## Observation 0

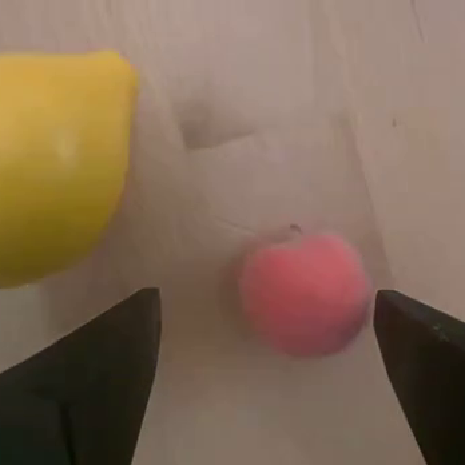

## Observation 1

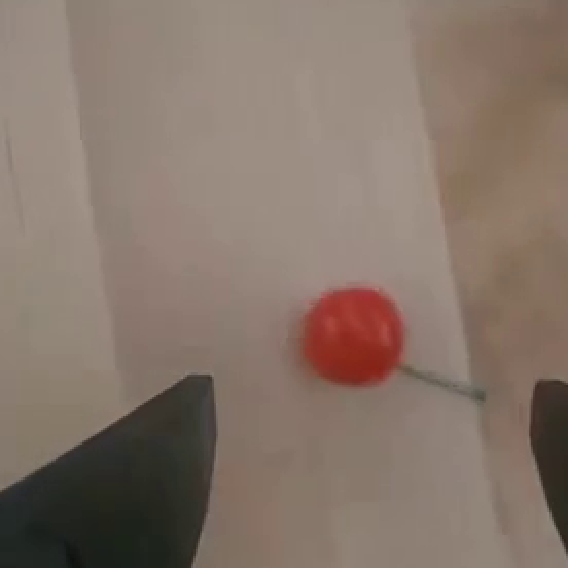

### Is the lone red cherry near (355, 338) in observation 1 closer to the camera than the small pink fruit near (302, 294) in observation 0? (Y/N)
N

